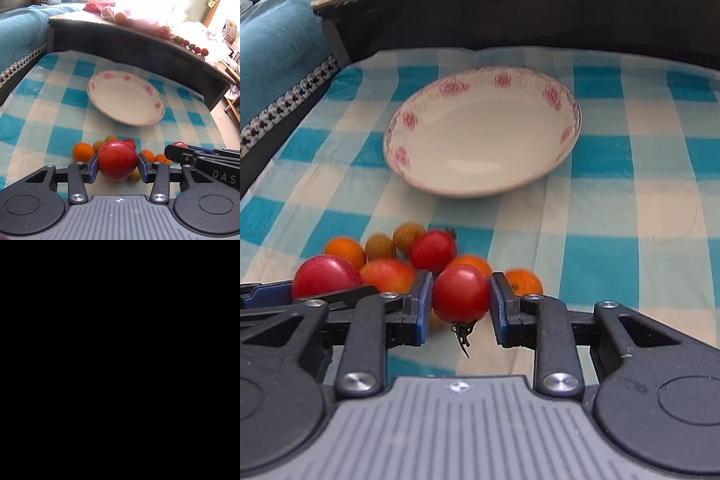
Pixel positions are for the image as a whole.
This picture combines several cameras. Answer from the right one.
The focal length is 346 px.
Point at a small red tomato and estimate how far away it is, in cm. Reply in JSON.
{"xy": [461, 293], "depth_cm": 12.8}
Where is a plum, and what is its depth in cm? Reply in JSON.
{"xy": [324, 277], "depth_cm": 18.0}
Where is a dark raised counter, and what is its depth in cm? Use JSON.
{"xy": [572, 3], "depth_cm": 30.7}
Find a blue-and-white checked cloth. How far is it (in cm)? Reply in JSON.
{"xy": [664, 211], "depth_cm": 23.6}
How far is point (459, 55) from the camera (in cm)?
39.8
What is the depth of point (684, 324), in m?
0.178
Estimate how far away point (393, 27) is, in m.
0.394
